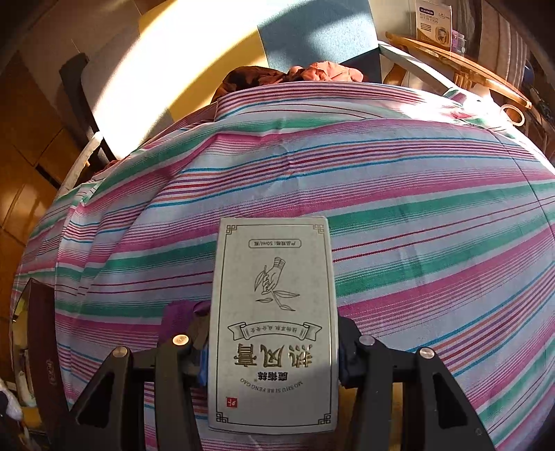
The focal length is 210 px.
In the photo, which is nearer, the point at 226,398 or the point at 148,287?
the point at 226,398

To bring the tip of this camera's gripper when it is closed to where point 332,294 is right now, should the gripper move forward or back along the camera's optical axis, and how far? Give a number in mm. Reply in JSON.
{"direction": "back", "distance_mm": 45}

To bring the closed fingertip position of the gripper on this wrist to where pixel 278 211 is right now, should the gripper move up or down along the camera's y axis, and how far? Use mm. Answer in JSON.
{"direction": "up", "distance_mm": 60}

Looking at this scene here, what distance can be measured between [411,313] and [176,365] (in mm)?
133

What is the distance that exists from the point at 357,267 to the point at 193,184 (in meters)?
0.160

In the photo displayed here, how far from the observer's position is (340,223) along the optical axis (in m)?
0.148

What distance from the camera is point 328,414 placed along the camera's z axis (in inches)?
2.38

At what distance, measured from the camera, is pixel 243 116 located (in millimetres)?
187

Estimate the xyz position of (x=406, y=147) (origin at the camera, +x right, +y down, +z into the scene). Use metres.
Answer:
(0.134, -0.095, 0.167)

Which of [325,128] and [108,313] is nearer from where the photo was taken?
[108,313]

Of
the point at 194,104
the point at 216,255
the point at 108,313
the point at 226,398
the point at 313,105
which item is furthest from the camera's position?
the point at 194,104

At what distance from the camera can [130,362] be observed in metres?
0.060

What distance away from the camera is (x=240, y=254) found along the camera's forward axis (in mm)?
93

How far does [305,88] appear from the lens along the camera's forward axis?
203 mm

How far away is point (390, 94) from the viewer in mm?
209

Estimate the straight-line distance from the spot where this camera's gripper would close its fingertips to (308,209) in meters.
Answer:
0.073

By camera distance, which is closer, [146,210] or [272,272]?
[272,272]

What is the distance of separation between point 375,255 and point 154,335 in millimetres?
175

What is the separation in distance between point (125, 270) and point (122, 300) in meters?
0.029

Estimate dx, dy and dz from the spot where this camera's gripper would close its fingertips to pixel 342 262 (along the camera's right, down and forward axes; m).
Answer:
(0.045, -0.023, 0.007)

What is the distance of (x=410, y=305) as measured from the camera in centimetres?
11.2

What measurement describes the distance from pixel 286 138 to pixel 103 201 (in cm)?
26.3

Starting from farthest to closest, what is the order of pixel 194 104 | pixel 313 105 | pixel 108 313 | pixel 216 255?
pixel 194 104 > pixel 313 105 > pixel 108 313 > pixel 216 255

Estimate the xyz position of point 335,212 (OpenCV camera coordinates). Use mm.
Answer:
(47, -22, 153)

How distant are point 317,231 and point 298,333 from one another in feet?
0.150

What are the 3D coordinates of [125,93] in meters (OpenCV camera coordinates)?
(-0.560, -0.566, 0.510)

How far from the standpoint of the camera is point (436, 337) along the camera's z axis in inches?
3.85
